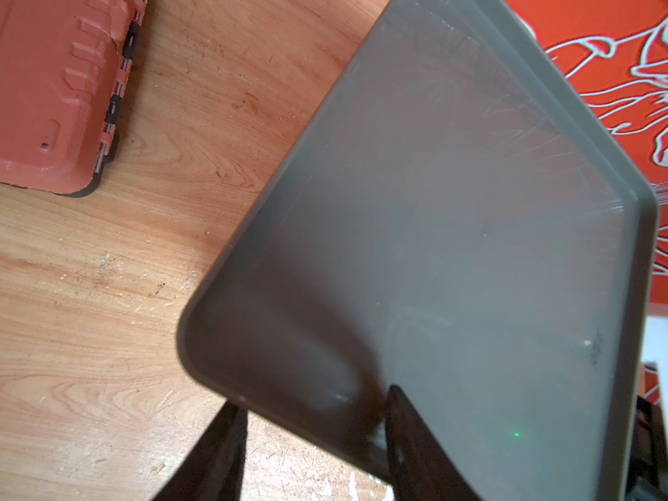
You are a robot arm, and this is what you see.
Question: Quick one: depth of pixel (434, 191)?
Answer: The depth of pixel (434, 191) is 12.1 cm.

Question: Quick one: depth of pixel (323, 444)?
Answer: The depth of pixel (323, 444) is 9.2 cm.

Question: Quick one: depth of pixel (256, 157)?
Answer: The depth of pixel (256, 157) is 29.8 cm.

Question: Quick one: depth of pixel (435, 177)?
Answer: The depth of pixel (435, 177) is 12.2 cm.

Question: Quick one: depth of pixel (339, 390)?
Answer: The depth of pixel (339, 390) is 9.8 cm.

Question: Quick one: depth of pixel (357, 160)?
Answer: The depth of pixel (357, 160) is 10.7 cm.

